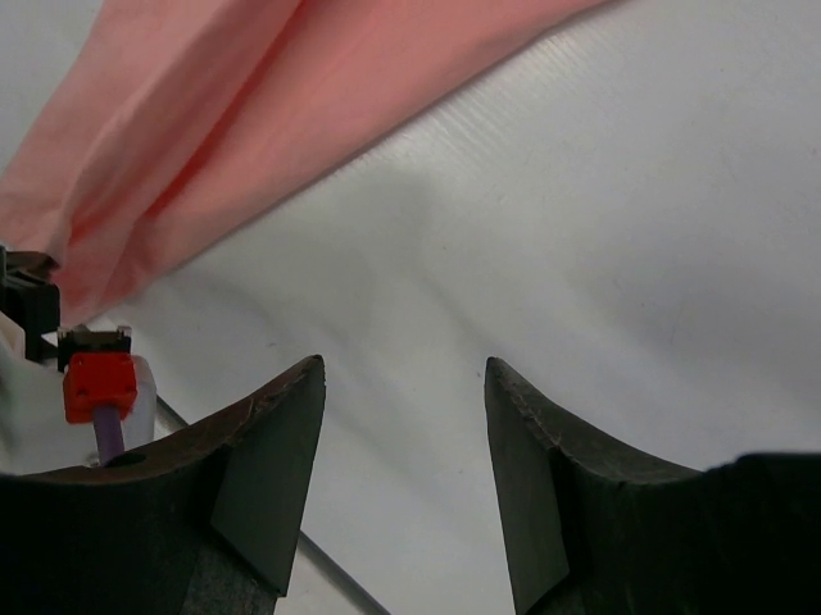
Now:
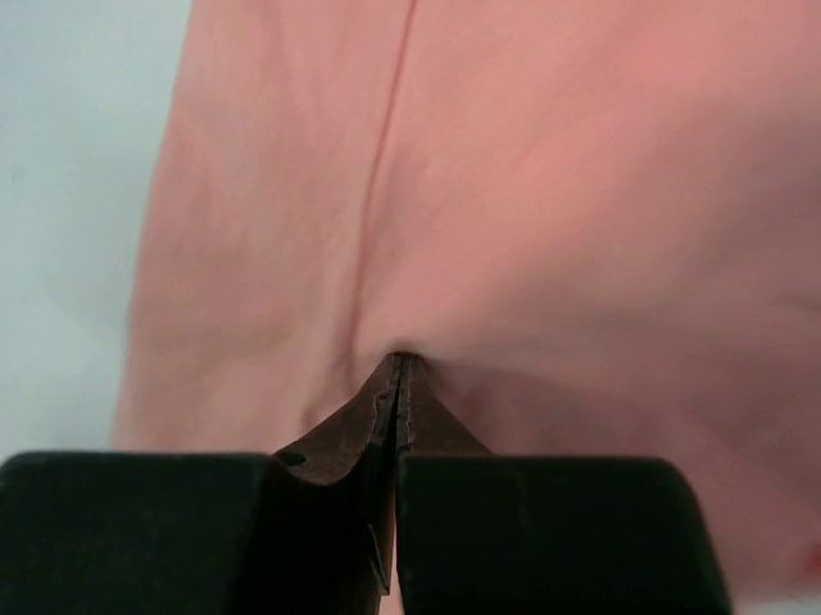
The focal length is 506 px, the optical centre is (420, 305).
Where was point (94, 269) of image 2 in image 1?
out of view
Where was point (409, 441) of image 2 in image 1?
on the gripper
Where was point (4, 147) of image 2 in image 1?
out of view
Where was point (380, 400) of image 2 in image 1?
on the gripper
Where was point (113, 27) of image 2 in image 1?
out of view
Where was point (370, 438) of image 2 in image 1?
on the gripper
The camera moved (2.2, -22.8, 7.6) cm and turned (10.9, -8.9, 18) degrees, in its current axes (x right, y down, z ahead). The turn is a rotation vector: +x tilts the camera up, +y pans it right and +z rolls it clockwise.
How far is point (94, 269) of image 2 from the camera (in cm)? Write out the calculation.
Same point in image 1: out of view, so can't triangulate
Depth ≈ 19.7 cm
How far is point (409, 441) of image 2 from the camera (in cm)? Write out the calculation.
Same point in image 1: it moves with the camera, so can't triangulate
Depth ≈ 8.4 cm
